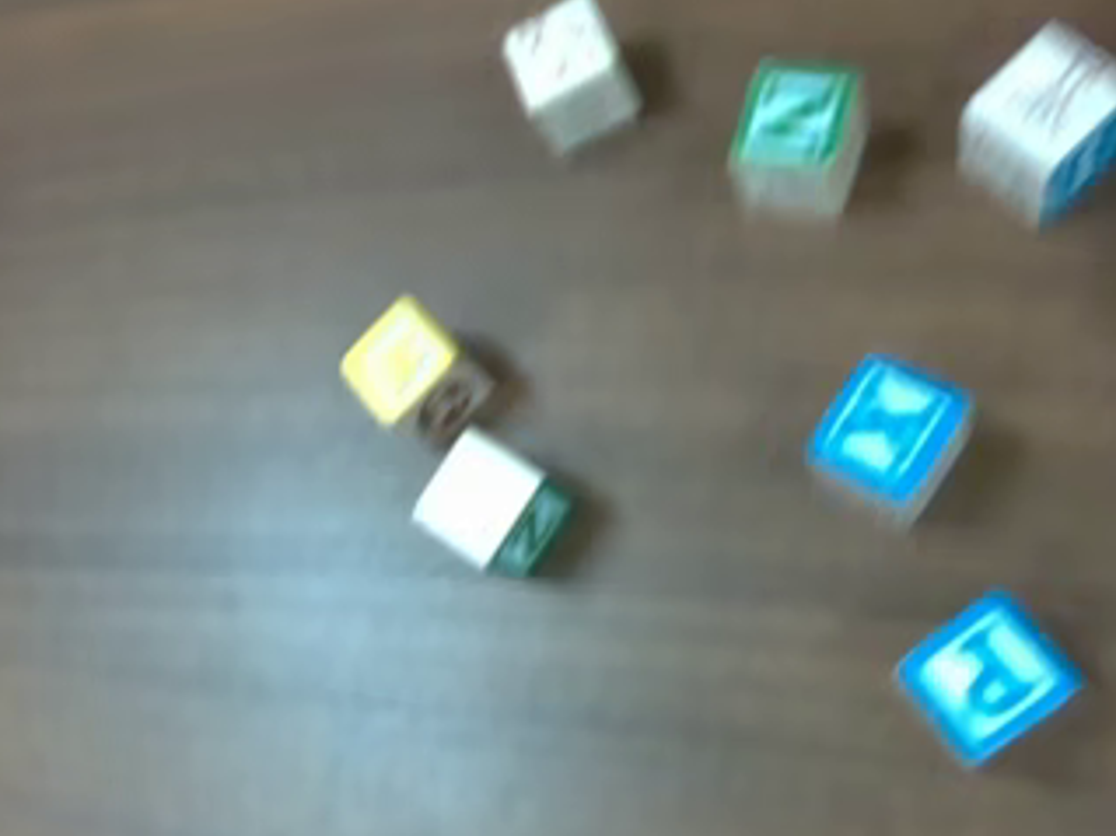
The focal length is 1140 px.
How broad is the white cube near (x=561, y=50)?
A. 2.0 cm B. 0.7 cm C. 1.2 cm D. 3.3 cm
D. 3.3 cm
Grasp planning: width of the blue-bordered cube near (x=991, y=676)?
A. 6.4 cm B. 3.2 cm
B. 3.2 cm
